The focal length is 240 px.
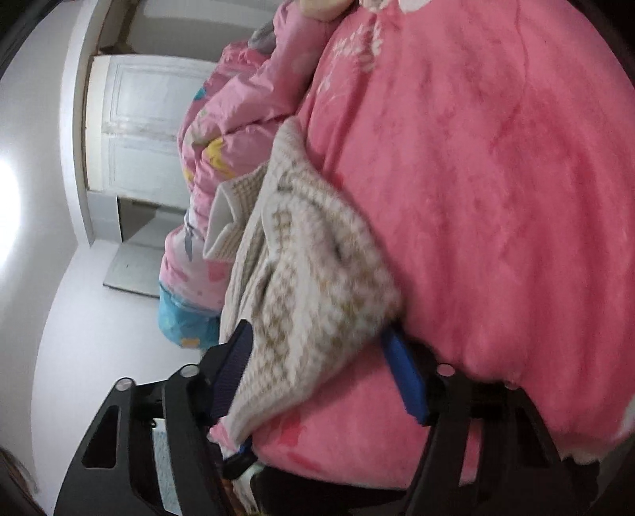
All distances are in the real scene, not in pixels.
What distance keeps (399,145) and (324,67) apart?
29.6 centimetres

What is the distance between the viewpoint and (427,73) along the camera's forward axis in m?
0.100

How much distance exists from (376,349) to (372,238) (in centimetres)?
5.8

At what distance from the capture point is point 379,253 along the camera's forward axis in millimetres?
121

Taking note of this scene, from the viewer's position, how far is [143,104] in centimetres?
150.3

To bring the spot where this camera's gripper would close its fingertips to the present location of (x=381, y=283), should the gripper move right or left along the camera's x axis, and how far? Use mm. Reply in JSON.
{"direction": "right", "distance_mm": 28}

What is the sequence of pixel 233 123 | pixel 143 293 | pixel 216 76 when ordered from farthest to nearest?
1. pixel 143 293
2. pixel 216 76
3. pixel 233 123

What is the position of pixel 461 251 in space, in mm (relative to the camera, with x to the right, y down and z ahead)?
(52, -4, 75)

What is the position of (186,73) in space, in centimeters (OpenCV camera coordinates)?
(-111.7, -163.6, 142.1)

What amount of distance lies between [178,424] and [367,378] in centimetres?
9.4

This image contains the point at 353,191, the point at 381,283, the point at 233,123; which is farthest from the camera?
the point at 233,123

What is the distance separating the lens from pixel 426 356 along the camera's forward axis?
0.251 feet

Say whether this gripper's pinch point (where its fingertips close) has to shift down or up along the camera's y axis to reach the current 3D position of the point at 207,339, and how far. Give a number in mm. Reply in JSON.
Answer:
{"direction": "down", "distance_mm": 321}

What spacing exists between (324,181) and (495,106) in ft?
0.494

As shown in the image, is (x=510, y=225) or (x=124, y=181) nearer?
(x=510, y=225)

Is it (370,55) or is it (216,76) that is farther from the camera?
(216,76)

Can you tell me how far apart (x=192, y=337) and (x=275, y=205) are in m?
0.976

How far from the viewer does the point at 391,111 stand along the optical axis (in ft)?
0.439

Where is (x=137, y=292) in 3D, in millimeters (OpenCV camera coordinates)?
(-2112, 362, 2319)

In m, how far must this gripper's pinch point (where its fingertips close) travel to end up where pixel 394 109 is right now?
0.144

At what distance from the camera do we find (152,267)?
2.616 m

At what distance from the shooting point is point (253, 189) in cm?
35.3

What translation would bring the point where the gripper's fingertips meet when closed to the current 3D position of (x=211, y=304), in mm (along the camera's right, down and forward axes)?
(-388, 121, 713)

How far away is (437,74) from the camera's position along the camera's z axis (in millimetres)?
92

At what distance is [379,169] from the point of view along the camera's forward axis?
13.7 centimetres

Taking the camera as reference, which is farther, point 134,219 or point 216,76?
point 134,219

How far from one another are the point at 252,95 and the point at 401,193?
0.424 meters
